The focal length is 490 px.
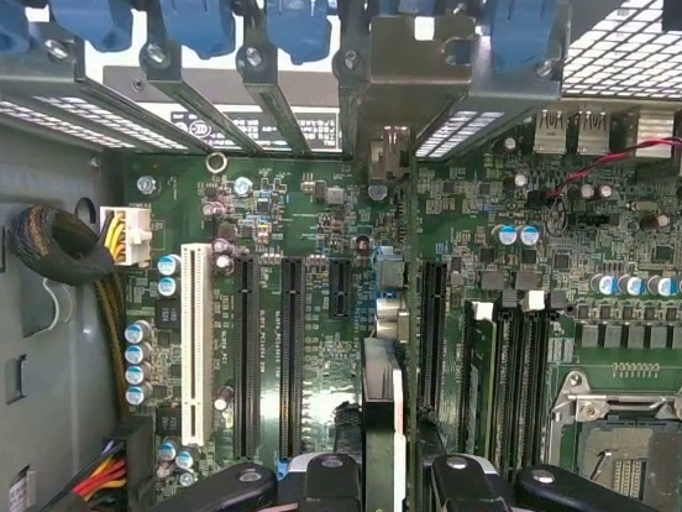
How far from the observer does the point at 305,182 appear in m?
0.212

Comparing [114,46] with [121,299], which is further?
[121,299]

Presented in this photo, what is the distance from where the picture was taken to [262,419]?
0.218 metres

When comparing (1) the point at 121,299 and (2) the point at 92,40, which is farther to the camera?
(1) the point at 121,299

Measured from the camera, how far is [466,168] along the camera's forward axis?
21.1 cm

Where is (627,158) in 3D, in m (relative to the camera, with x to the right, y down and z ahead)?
(0.114, -0.039, 0.189)

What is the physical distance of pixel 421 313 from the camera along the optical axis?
21.2cm

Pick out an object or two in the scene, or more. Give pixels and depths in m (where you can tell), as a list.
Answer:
- green motherboard (493, 302): 0.202 m
- thin green gpu card (382, 442)

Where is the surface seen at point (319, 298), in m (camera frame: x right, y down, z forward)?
(-0.009, 0.019, 0.216)

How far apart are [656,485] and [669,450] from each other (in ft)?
0.057

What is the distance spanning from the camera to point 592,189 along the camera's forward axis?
0.655 ft

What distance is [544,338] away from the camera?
21.2 cm

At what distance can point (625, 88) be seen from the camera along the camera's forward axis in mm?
163

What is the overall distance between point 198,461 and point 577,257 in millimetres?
194

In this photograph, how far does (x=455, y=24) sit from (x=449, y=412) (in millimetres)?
167

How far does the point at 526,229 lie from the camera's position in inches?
8.03

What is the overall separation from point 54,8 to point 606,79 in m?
0.152

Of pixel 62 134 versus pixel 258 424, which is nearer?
pixel 62 134
